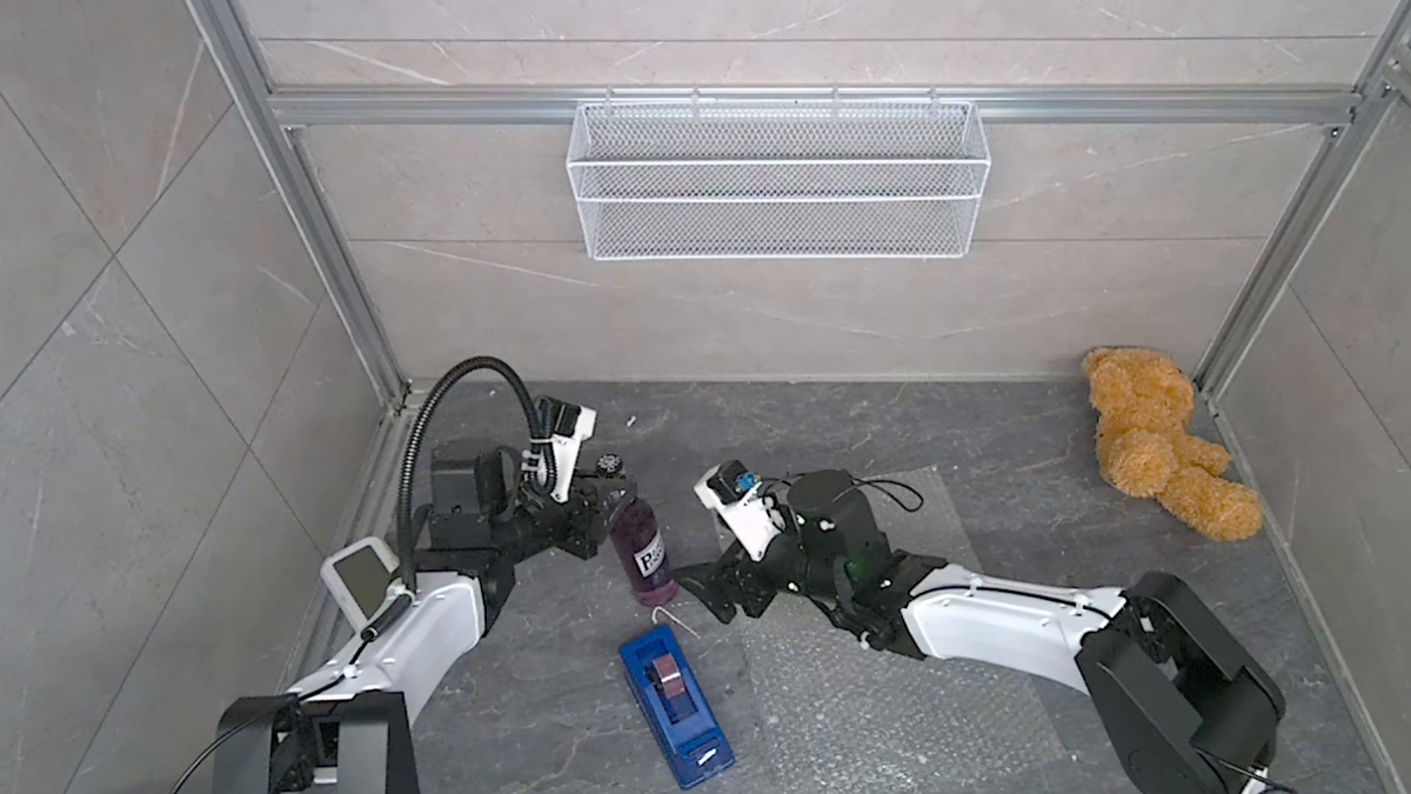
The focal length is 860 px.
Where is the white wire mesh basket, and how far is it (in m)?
(896, 204), 1.006 m
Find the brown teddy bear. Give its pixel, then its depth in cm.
(1150, 454), 94.9 cm
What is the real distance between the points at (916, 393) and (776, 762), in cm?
57.7
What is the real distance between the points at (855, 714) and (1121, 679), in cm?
44.5
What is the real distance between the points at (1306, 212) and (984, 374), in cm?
43.9
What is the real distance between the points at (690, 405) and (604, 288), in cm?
20.0
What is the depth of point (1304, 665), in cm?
96.3
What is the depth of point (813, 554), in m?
0.748
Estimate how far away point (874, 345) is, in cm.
121.6
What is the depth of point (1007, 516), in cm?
108.8
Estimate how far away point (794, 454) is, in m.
1.156
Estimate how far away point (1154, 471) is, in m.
0.950
